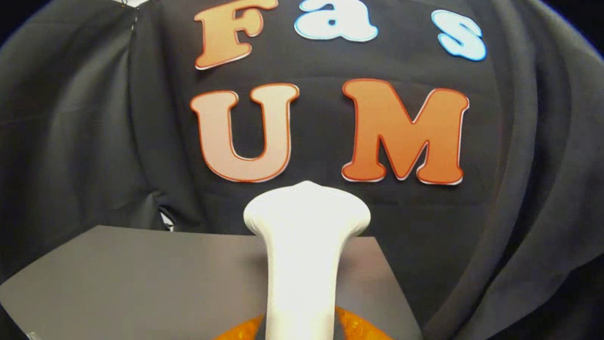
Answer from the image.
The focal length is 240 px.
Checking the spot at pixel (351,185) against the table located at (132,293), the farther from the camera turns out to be the spot at pixel (351,185).
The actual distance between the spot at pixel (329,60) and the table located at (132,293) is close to 72.5 cm.
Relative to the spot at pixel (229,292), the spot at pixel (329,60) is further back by 46.1 cm.
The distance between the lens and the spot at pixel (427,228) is 63.8 cm.
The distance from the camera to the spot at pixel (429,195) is 62.3 cm.
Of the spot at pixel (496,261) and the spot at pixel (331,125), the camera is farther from the spot at pixel (331,125).
